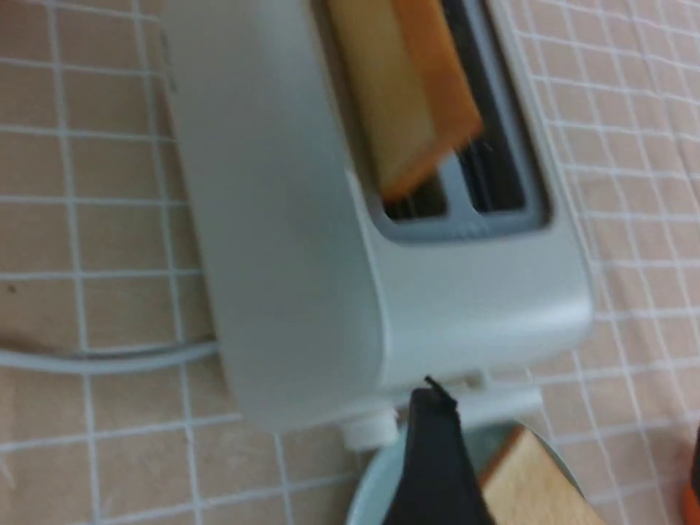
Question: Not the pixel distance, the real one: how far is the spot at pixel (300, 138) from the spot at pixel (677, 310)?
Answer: roughly 490 mm

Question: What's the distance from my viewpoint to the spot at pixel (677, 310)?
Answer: roughly 608 mm

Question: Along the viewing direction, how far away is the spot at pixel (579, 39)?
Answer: roughly 653 mm

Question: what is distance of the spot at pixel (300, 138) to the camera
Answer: roughly 241 mm

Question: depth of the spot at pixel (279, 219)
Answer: roughly 255 mm

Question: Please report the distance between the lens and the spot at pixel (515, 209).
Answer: roughly 275 mm

